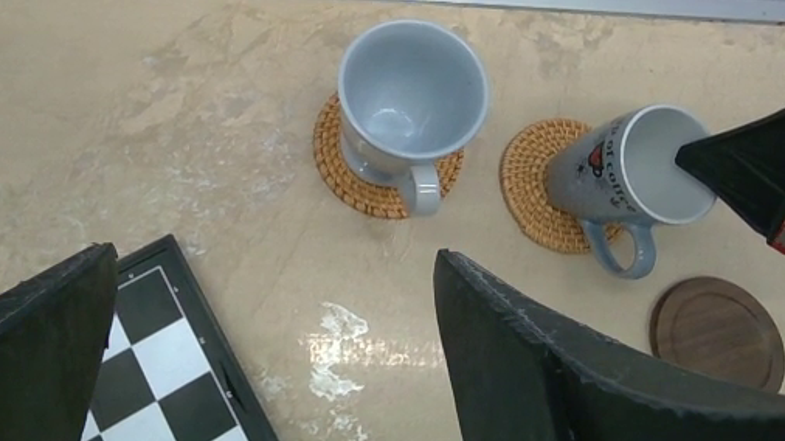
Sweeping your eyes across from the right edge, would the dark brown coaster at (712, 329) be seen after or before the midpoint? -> Before.
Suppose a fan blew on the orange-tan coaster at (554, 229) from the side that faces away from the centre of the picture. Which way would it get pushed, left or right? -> Left.
